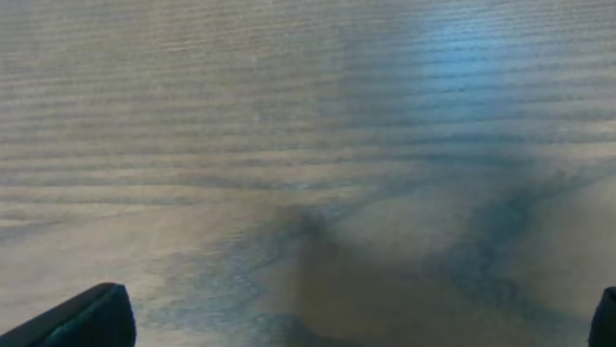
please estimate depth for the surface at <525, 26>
20.5 cm

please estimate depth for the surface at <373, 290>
18.0 cm

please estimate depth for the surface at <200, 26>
23.7 cm

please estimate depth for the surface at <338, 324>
17.9 cm

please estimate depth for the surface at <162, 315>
19.2 cm

